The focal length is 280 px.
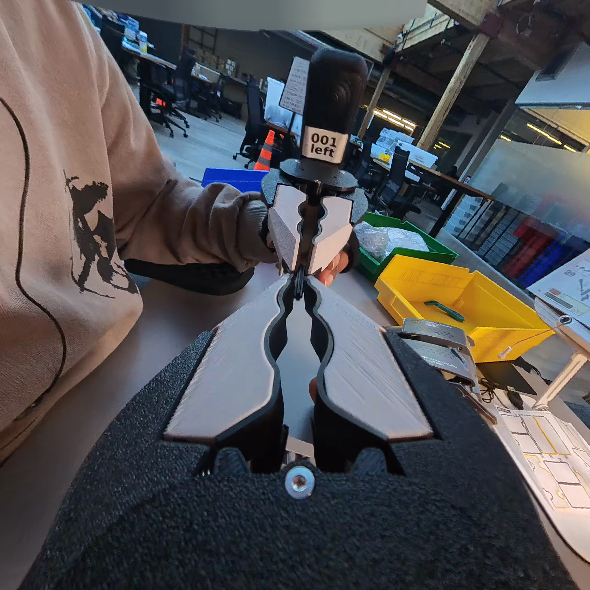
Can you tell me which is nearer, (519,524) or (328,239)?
(519,524)

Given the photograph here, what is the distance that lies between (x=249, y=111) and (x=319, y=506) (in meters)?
3.450

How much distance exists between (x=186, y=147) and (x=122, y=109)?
4223 millimetres

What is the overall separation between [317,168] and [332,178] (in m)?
0.021

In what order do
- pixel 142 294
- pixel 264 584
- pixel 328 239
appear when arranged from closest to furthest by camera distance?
pixel 264 584 < pixel 328 239 < pixel 142 294

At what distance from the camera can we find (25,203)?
0.577 ft

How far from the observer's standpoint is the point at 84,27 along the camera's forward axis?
0.213m

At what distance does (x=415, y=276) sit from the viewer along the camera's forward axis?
0.591m

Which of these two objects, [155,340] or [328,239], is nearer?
[328,239]

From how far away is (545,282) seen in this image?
0.402 meters

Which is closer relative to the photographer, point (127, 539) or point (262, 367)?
point (127, 539)

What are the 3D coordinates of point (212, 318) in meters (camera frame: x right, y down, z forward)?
(-0.109, 0.033, 0.373)

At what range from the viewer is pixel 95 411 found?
0.234 m

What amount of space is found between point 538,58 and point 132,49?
593.9cm

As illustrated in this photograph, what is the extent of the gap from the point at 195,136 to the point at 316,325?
5284 mm

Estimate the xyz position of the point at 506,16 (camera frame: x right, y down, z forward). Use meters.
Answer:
(3.176, -4.163, 4.168)

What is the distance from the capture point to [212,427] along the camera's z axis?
6.5cm

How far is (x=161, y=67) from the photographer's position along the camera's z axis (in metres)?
4.055

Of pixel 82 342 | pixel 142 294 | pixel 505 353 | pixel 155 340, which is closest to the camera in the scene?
pixel 82 342

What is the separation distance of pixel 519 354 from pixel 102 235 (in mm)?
730

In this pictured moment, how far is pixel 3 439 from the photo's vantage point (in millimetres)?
188

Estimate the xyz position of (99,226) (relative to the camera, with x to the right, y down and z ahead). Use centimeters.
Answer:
(-18.0, -6.3, 26.3)

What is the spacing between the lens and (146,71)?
3.954 metres
